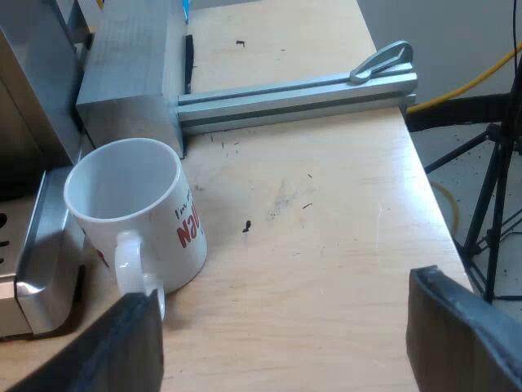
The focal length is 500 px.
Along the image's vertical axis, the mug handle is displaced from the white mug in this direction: down.
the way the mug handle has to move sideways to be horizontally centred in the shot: right.
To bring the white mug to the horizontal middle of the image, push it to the right.
